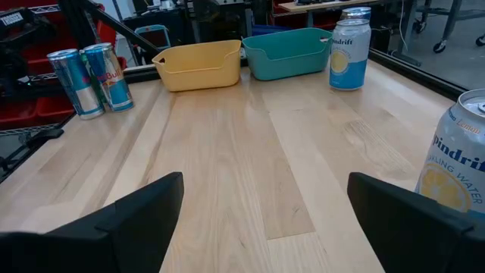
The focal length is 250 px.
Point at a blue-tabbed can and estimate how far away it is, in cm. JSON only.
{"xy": [100, 53], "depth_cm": 47.0}
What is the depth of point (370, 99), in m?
0.44
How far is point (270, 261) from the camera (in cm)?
21.5
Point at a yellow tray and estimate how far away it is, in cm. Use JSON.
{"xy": [202, 61], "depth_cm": 65.0}
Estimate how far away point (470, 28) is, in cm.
306.5
